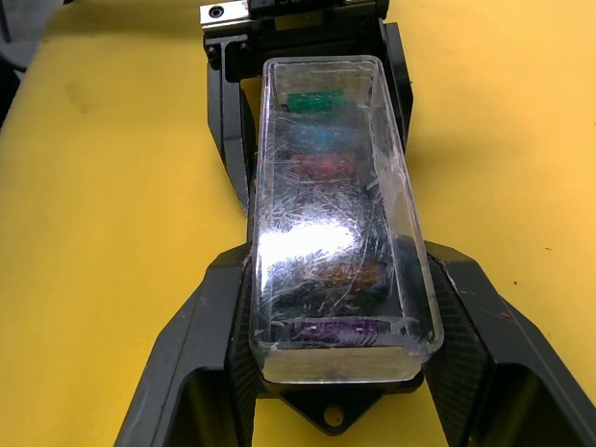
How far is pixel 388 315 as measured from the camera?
0.244 feet

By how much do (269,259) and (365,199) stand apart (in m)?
0.03

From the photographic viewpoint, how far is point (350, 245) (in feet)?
0.28

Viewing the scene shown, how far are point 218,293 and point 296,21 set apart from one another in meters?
0.13

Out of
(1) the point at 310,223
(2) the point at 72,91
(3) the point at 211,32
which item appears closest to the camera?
(1) the point at 310,223

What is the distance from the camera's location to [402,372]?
76 mm

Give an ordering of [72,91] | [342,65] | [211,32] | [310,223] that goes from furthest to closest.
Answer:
[72,91] > [211,32] > [342,65] > [310,223]

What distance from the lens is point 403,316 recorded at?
7.4 centimetres

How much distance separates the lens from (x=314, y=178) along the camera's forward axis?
10.0 cm

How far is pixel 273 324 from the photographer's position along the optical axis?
7.2 centimetres

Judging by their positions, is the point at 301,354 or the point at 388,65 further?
the point at 388,65

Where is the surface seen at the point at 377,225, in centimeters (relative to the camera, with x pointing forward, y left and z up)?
(9.0, -1.9, 0.0)

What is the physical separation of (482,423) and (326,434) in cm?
4.9

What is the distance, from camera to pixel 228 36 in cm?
15.3

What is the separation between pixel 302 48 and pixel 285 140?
80mm

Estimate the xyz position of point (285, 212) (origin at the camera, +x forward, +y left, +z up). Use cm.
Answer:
(9.2, 0.3, 0.3)

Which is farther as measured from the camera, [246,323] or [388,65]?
[388,65]

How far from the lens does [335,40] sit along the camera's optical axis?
0.549 ft

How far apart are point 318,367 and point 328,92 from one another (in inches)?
3.27

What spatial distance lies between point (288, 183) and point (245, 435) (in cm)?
5.8

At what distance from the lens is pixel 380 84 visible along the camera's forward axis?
116 mm

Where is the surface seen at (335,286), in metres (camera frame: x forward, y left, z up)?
(0.079, -0.008, -0.013)

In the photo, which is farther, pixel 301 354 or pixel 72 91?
pixel 72 91
